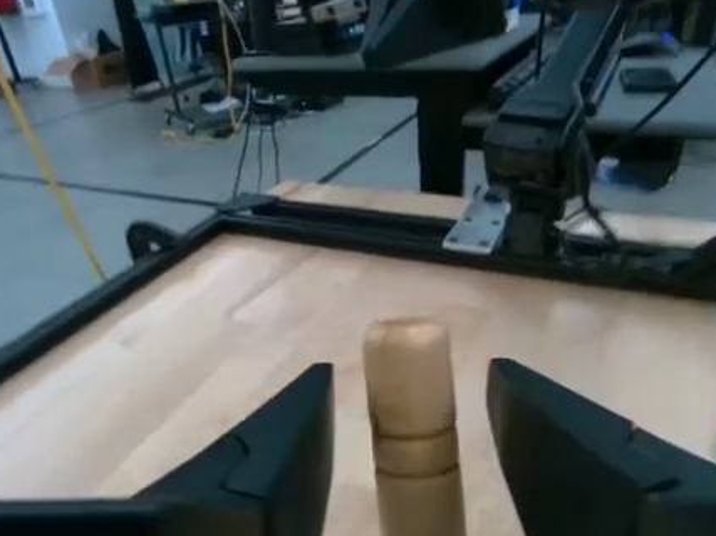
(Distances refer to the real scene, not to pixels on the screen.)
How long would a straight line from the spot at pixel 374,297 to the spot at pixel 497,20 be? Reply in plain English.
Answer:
The distance separating the spot at pixel 374,297 and the spot at pixel 497,20 is roughly 29.2 centimetres.
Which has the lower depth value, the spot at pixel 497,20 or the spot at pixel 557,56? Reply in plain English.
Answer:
Between the spot at pixel 497,20 and the spot at pixel 557,56, the one closer to the camera is the spot at pixel 497,20.
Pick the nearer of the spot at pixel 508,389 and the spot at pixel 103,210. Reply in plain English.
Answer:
Between the spot at pixel 508,389 and the spot at pixel 103,210, the one that comes first in depth is the spot at pixel 508,389.
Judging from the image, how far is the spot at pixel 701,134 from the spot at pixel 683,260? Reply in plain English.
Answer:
The spot at pixel 701,134 and the spot at pixel 683,260 sit about 34.6 centimetres from each other.
